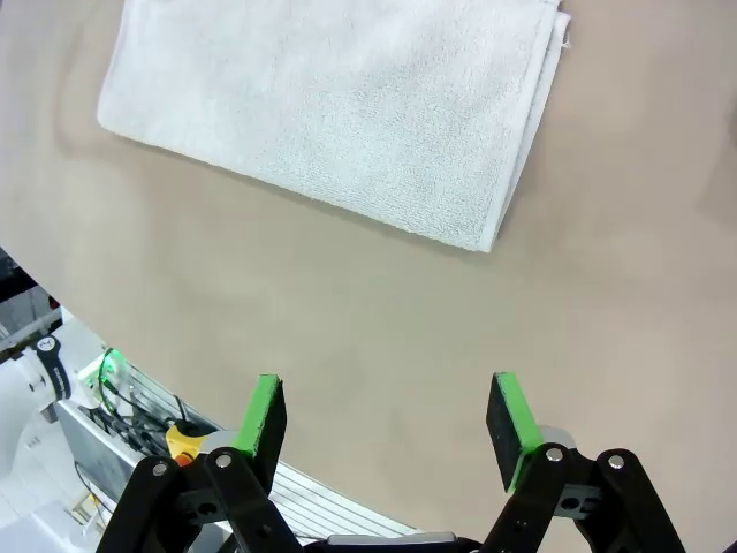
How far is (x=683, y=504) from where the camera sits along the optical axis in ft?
0.834

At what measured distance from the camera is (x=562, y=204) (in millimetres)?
228

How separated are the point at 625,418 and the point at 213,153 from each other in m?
0.373

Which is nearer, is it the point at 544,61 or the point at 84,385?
the point at 544,61

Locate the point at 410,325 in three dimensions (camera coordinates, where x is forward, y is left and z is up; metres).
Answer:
(0.292, -0.028, -0.029)

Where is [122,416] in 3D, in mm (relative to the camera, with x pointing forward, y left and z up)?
(699, 497, -264)

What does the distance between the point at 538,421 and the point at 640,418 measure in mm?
80

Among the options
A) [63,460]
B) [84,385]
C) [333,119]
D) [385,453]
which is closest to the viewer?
[333,119]

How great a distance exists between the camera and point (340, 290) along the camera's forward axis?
0.303 meters

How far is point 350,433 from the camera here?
350mm

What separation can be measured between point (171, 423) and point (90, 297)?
1.186 ft

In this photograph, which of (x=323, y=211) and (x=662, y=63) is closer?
(x=662, y=63)

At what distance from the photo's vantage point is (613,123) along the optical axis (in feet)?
0.656

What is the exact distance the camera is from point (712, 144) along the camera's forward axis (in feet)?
0.583

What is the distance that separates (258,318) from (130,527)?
276 mm

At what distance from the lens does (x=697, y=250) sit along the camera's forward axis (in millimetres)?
202

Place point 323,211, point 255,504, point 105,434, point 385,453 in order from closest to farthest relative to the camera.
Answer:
point 255,504, point 323,211, point 385,453, point 105,434

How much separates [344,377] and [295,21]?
0.271 meters

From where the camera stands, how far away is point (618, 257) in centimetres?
22.4

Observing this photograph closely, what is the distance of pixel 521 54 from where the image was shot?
205 millimetres

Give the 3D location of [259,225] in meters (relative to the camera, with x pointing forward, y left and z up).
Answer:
(0.309, 0.085, 0.045)

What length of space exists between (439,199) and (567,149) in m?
0.085

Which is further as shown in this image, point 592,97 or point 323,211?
point 323,211
